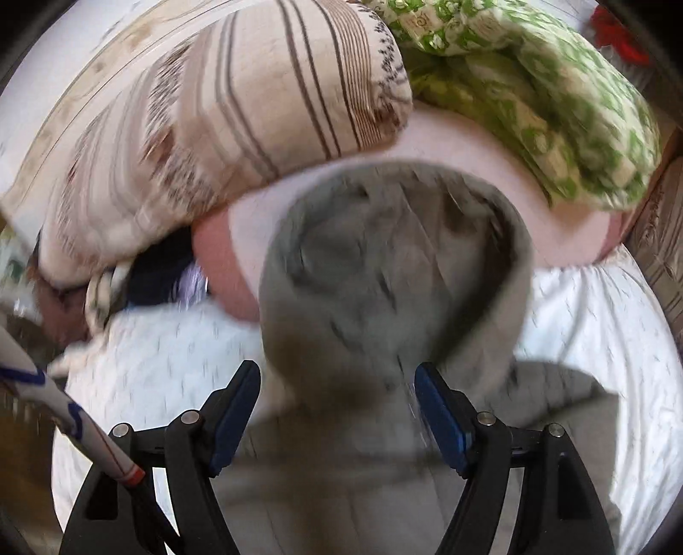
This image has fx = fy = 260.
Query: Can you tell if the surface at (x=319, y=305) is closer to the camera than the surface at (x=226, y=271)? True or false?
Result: True.
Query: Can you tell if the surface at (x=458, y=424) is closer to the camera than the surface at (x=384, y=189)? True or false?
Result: True.
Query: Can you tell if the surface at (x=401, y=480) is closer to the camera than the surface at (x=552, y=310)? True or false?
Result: True.
